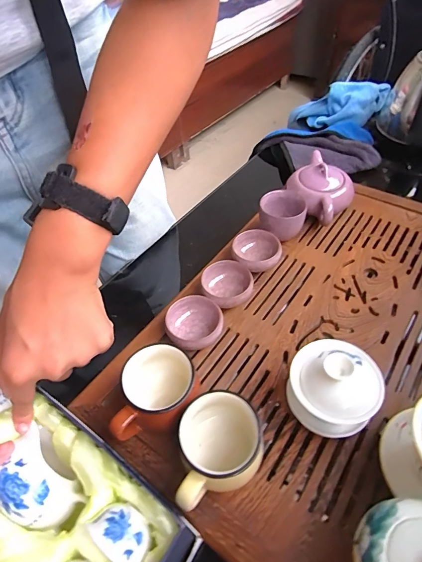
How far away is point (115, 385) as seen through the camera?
38.6cm

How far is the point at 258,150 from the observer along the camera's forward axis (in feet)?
2.351

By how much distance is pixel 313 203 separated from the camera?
1.689 feet

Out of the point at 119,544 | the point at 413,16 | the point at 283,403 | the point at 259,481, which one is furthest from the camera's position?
the point at 413,16

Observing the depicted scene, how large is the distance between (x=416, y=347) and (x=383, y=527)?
22.2 centimetres

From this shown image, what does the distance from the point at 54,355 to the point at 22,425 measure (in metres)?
0.095

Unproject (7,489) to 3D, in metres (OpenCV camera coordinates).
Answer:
(-0.150, 0.154, 0.258)

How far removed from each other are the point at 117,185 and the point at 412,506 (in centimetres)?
31.0

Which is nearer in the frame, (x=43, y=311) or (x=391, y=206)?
(x=43, y=311)

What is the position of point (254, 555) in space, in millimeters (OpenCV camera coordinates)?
(35, 219, 278)

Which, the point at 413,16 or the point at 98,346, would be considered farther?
the point at 413,16

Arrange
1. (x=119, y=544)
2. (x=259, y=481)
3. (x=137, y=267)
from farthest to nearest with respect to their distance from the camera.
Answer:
(x=137, y=267) → (x=259, y=481) → (x=119, y=544)

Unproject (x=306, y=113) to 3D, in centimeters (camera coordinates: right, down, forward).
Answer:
(21.1, -37.0, 77.1)

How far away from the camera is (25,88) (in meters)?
0.341

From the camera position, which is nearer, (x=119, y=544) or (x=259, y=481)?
(x=119, y=544)

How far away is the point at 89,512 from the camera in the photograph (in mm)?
254

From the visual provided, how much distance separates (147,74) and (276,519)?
36.8 centimetres

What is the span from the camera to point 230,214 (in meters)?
0.653

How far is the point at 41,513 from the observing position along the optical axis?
0.856 feet

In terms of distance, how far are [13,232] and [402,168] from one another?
648 mm

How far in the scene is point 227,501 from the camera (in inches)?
12.01

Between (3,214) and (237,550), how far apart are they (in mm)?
399

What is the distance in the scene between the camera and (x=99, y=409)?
1.197 feet
